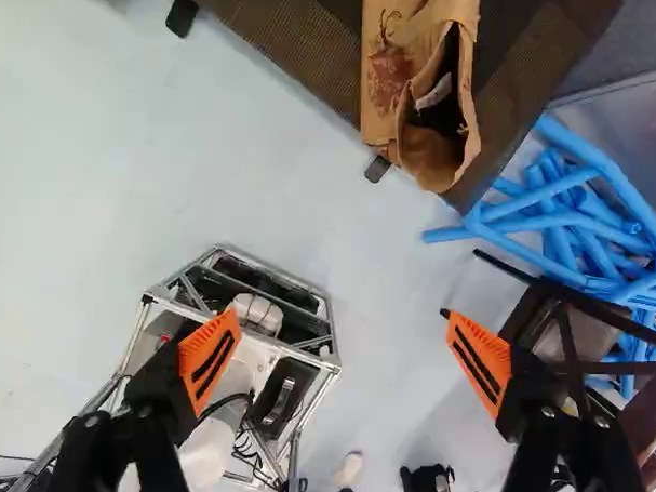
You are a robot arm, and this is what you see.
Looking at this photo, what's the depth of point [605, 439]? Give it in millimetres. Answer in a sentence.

Seen from the camera, point [605, 439] lies at a depth of 80 mm.

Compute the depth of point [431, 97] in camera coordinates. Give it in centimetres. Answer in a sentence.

Point [431, 97] sits 28.6 cm from the camera.

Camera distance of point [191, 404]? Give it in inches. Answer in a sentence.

Measured from the camera, point [191, 404] is 4.8 in away.

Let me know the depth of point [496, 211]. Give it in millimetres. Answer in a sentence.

Relative to the camera, point [496, 211] sits at a depth of 1055 mm.

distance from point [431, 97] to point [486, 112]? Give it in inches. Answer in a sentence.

Between point [431, 97] and point [486, 112], the distance is 11.6 in.

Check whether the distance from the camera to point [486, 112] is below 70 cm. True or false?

True

